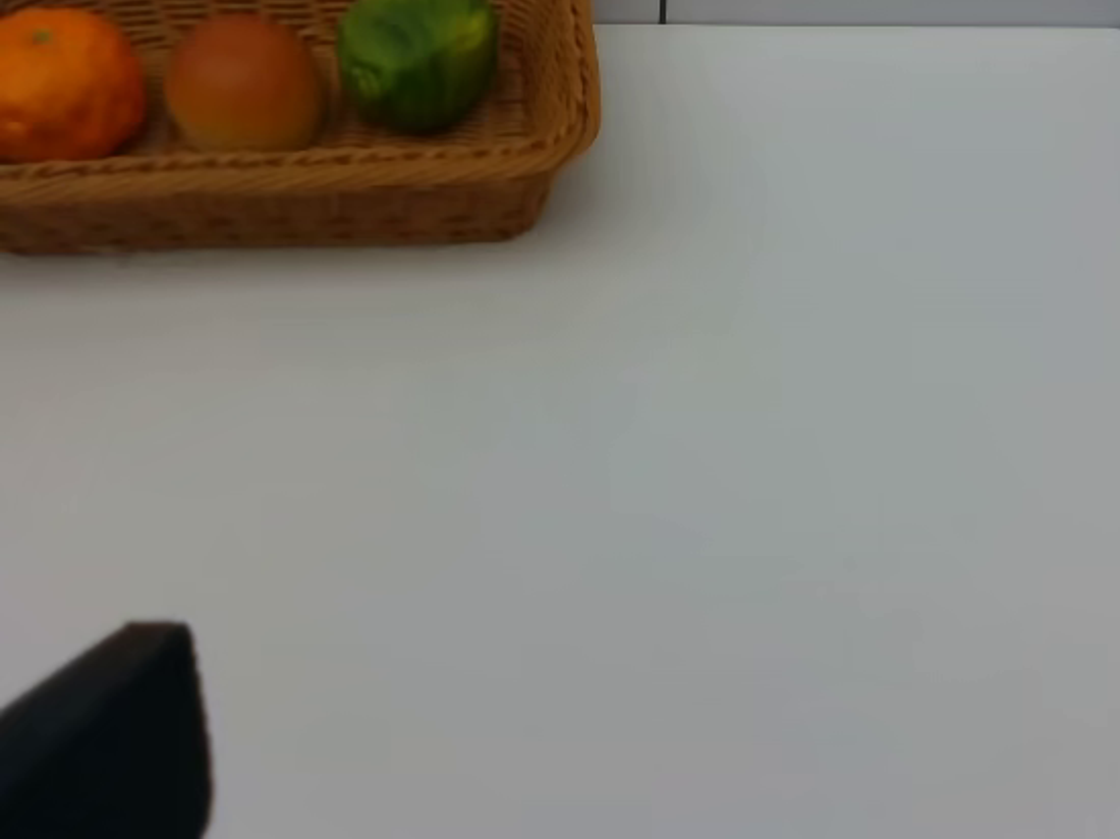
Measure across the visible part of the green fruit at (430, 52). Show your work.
Physical span ≈ 6.6 cm
Edge pixels: (339, 52), (495, 52)
Apparent span = 495 - 339 = 156 px
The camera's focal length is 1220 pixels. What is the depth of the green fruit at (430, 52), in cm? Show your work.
Distance from the camera = focal length * physical span / apparent span = 1220 * 6.6 / 156 = 51.6 cm
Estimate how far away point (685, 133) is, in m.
0.591
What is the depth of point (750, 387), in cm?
48.4
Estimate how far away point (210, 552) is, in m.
0.427
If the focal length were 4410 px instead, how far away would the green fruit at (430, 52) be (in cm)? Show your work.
Distance from the camera = focal length * physical span / apparent span = 4410 * 6.6 / 156 = 186.6 cm
